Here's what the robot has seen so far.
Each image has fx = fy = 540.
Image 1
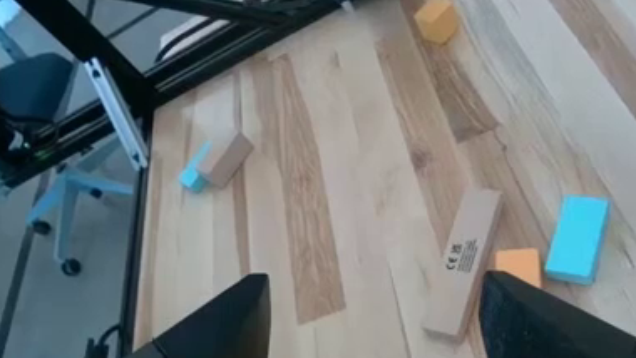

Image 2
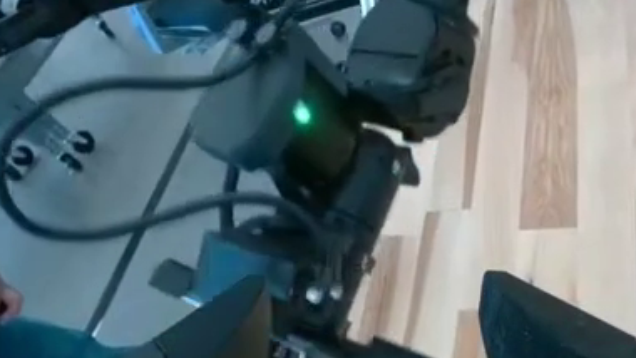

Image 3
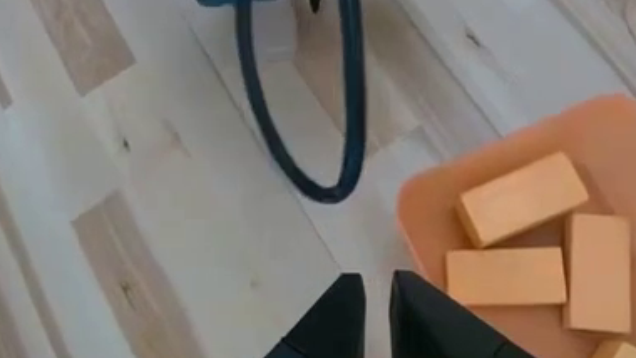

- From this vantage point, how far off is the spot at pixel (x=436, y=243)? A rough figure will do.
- 31 centimetres.
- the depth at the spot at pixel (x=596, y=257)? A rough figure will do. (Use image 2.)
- 41 centimetres.
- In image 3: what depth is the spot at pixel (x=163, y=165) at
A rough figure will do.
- 35 centimetres.
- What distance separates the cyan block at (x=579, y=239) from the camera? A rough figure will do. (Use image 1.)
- 37 centimetres.
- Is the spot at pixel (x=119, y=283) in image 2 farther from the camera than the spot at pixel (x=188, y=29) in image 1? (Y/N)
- Y.
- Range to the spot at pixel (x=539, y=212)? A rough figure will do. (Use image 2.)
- 46 centimetres.
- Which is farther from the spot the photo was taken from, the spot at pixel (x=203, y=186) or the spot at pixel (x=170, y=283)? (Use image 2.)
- The spot at pixel (x=203, y=186).
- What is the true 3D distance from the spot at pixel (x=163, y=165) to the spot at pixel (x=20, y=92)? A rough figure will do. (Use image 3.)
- 13 centimetres.
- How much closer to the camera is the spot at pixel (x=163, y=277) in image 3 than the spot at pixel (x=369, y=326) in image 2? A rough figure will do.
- 14 centimetres.
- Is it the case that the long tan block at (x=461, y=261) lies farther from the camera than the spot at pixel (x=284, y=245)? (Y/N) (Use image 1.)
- N.
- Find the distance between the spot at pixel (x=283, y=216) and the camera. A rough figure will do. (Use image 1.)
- 54 centimetres.
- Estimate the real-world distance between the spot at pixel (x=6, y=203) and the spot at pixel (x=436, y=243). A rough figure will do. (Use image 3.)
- 28 centimetres.
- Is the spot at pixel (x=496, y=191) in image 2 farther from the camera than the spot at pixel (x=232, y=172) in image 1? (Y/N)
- N.
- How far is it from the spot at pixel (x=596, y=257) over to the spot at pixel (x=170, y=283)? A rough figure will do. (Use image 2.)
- 32 centimetres.
